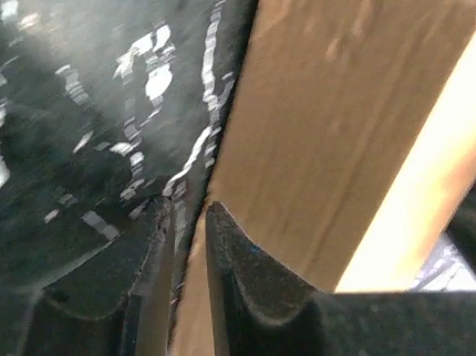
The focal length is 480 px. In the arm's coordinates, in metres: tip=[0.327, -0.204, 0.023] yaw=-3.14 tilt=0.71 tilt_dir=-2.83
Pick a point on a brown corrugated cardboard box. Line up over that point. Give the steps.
Brown corrugated cardboard box: pixel (410, 30)
Spot straight below the gripper: (176, 198)
Gap right in the picture ≈ 0.032 m
Gap up in the picture ≈ 0.063 m
Picture right, in the arm's axes = (cos(yaw), sin(yaw)) = (cos(-3.14), sin(-3.14)) = (-1.000, -0.002)
Picture up, in the arm's axes = (-sin(yaw), cos(yaw)) = (0.002, -1.000)
Move = gap right × picture right + gap up × picture up = 0.032 × (-1.000, -0.002) + 0.063 × (0.002, -1.000) = (-0.032, -0.063) m
New position = tip + move = (0.327, -0.204) + (-0.032, -0.063) = (0.295, -0.267) m
Length of the move = √((-0.032)² + (-0.063)²) = 0.071 m
Lined up already (within 0.02 m)? 0.071 ≥ 0.02, so no
